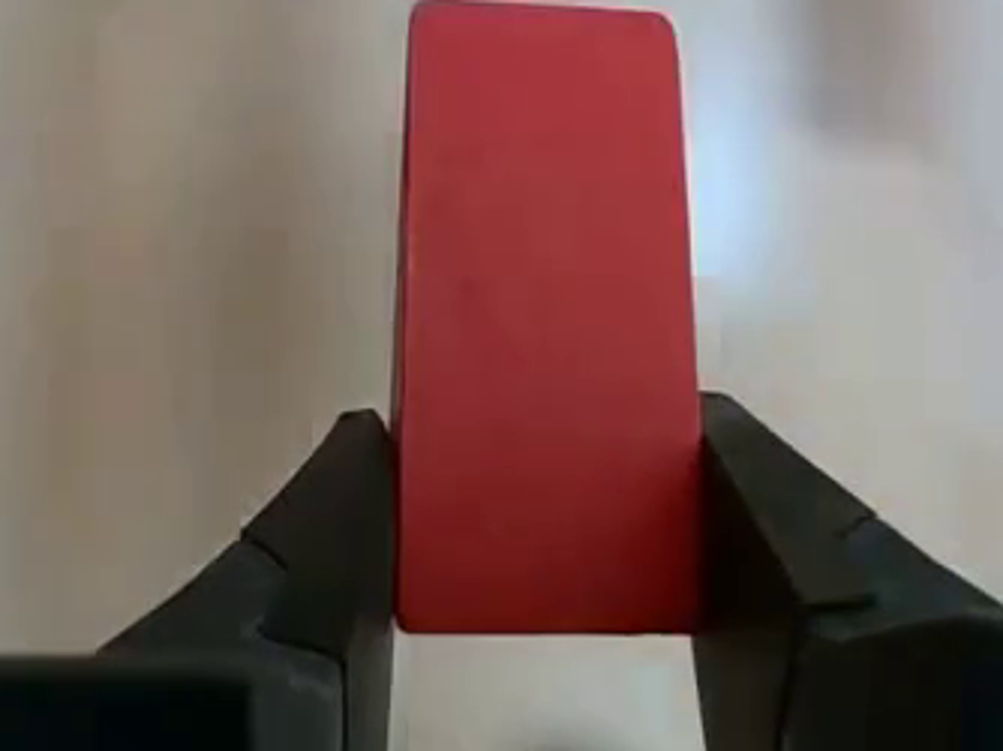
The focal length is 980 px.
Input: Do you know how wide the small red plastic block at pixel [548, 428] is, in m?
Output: 0.030 metres.
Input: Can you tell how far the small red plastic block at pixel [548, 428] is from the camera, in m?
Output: 0.095 metres.
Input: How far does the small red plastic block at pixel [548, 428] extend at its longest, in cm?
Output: 6.5 centimetres.
